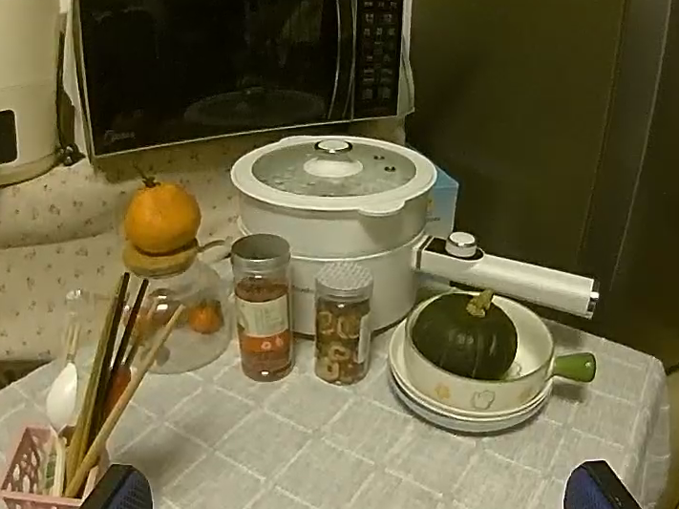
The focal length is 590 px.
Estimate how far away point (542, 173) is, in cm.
84.7
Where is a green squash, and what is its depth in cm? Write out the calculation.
Position in the image: (460, 331)
Opposite edges: (411, 335), (517, 335)
Apparent span = 517 − 411 = 106 px
Real span ≈ 10.1 cm
Distance from the camera = focal length × real span ÷ apparent span = 590 × 10.1 ÷ 106 = 56.2 cm
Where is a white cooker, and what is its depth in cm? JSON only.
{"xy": [344, 198], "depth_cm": 58.7}
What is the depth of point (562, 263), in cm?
85.0
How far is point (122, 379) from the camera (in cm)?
39.1
